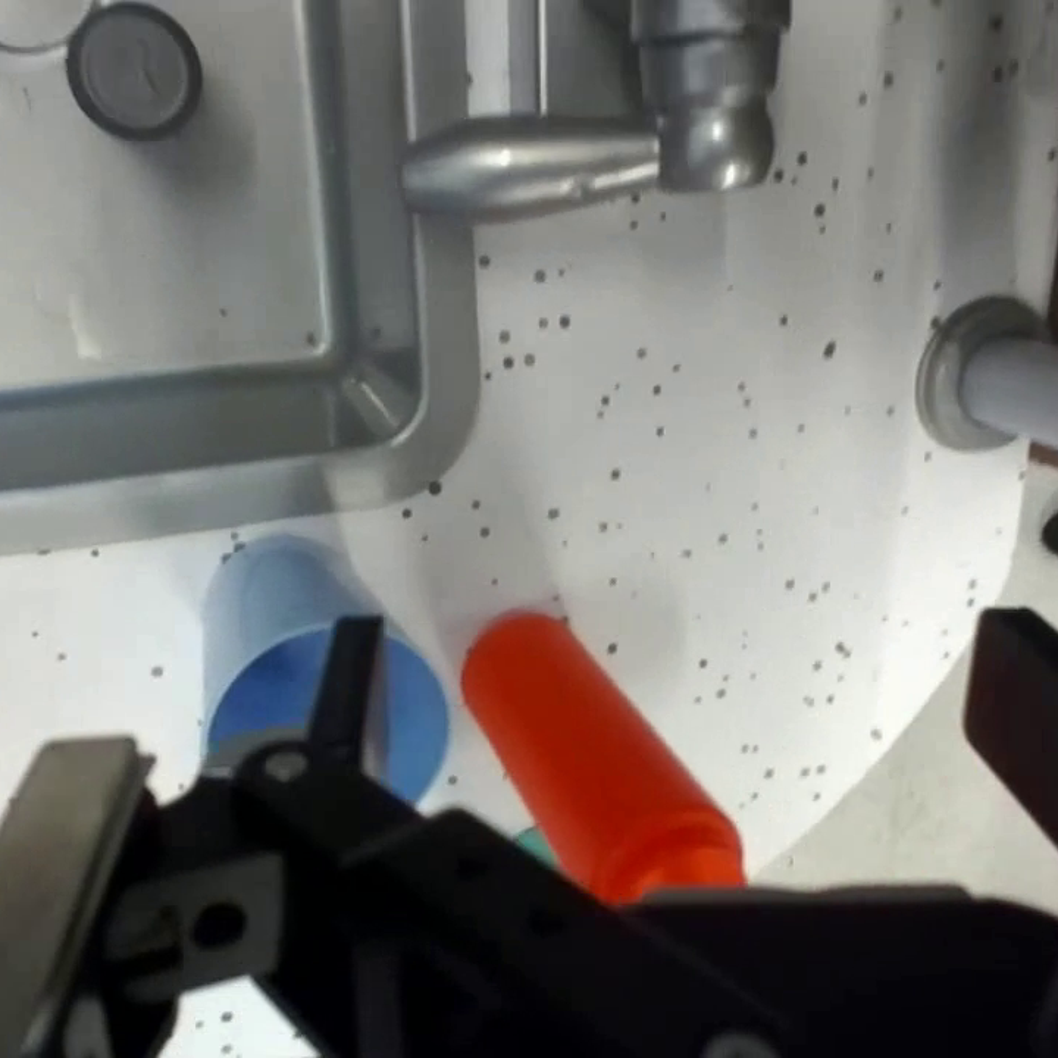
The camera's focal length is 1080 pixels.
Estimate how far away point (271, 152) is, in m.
0.290
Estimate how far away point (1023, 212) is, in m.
0.286
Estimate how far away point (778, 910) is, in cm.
9.5
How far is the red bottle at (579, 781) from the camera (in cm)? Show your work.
Actual size: about 3.2 cm
Endpoints: (533, 820), (649, 725)
Size in pixels = sqrt((649 - 533)^2 + (820 - 725)^2) = 150 px
Depth = focal length * actual size / size in pixels = 1080 * 3.2 / 150 = 23.0 cm
